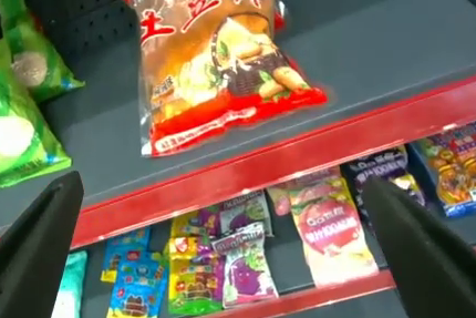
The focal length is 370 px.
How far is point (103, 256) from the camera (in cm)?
84.0
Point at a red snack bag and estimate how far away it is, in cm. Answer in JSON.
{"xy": [221, 80], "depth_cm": 33.7}
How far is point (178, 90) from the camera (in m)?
0.350
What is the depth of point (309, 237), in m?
0.682
